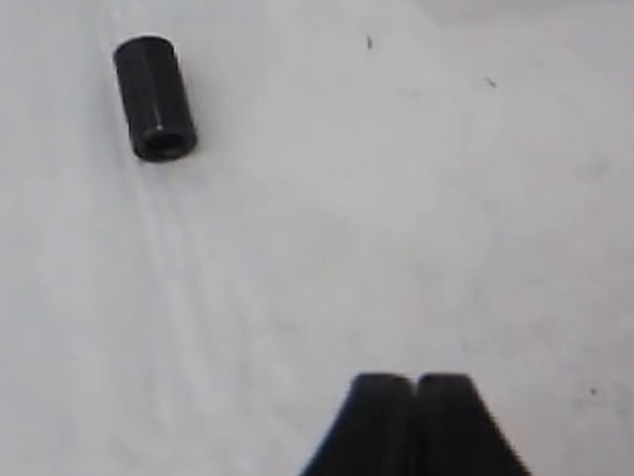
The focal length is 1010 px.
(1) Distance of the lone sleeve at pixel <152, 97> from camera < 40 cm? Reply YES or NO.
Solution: YES.
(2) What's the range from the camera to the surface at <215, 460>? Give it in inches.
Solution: 10.1 in.
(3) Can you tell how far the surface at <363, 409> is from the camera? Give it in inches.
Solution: The depth is 4.1 in.
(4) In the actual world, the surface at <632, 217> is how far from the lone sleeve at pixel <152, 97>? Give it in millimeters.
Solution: It comes to 149 mm.
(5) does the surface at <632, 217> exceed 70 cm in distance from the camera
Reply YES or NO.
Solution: NO.
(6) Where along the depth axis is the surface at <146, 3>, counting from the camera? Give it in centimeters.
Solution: 32.0 cm or so.
